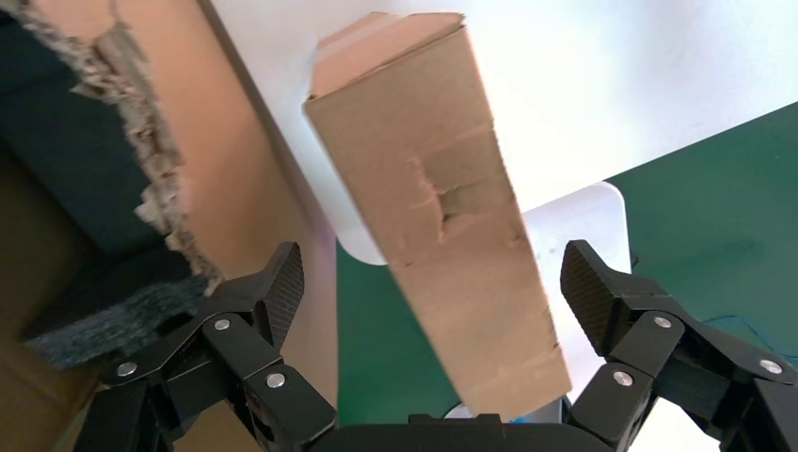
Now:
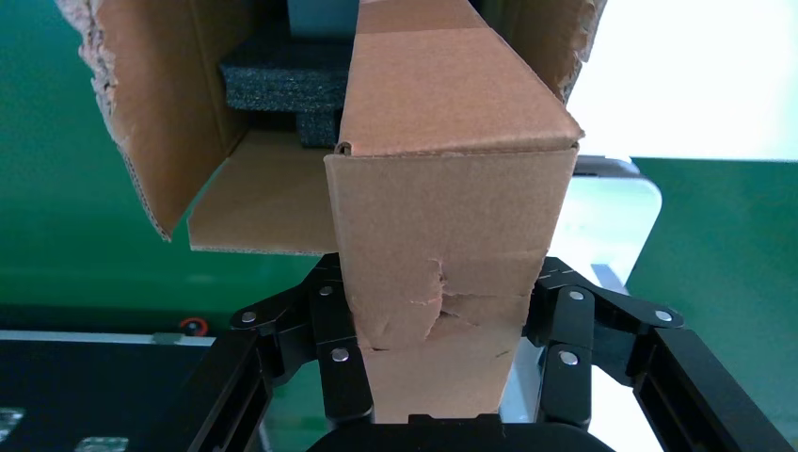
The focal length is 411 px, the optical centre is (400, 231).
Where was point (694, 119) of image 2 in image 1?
[538, 159]
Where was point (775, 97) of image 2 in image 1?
[609, 104]
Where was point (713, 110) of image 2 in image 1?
[553, 143]
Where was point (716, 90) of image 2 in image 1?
[542, 125]
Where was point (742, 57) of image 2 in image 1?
[547, 86]
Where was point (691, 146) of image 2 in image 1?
[553, 184]
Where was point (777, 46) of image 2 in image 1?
[575, 62]
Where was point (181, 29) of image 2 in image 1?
out of view
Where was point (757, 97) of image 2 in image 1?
[589, 112]
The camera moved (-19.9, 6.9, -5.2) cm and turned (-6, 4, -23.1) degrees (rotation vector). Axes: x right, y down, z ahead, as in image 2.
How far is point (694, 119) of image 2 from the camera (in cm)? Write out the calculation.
Match in image 1: (538, 159)
Lens distortion: small
Corrected for the turn = (538, 159) rotated by (6, -4, 23.1) degrees = (535, 172)
Parallax in x = 535 − 694 = -159 px
Pixels from centre = 535 − 400 = 135 px
Depth = (focal length × move right − pixels from centre × move ahead) ÷ parallax = (411 × (-19.9) − 135 × (-5.2)) ÷ (-159) = (-8178.9 − (-702)) ÷ (-159) = -7476.9 ÷ (-159) = 47.0 cm
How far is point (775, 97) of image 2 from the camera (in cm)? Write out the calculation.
Match in image 1: (609, 104)
Lens distortion: small
Corrected for the turn = (609, 104) rotated by (6, -4, 23.1) degrees = (620, 149)
Parallax in x = 620 − 775 = -155 px
Pixels from centre = 620 − 400 = 220 px
Depth = (focal length × move right − pixels from centre × move ahead) ÷ parallax = (411 × (-19.9) − 220 × (-5.2)) ÷ (-155) = (-8178.9 − (-1144)) ÷ (-155) = -7034.9 ÷ (-155) = 45.4 cm
